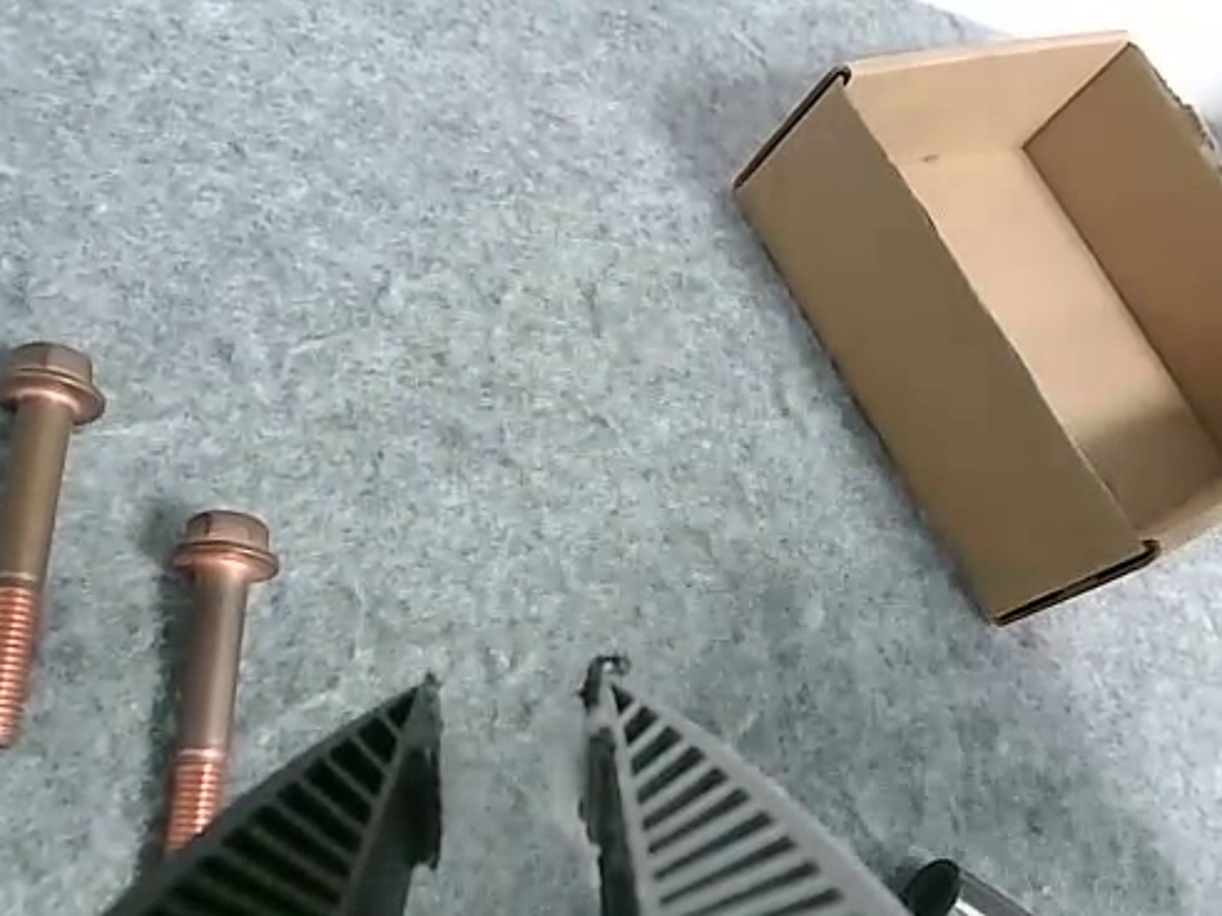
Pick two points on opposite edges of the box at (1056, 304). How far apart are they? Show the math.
Physical size ≈ 15.0 cm
Edges: (907, 56), (1195, 533)
Size in the image = √((1195 − 907)² + (533 − 56)²) = 557 px
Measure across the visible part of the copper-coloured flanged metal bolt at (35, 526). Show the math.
Physical size ≈ 7.2 cm
Edges: (18, 729), (52, 345)
Size in the image = √((52 − 18)² + (729 − 345)²) = 386 px
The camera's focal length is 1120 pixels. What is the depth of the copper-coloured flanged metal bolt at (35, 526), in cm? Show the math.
Depth = focal length × physical size / size in the image = 1120 × 7.2 / 386 = 20.9 cm
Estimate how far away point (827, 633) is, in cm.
28.6
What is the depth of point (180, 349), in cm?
24.2
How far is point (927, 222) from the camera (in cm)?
29.1
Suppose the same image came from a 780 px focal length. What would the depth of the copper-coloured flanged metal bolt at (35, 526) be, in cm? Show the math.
Depth = focal length × physical size / size in the image = 780 × 7.2 / 386 = 14.5 cm
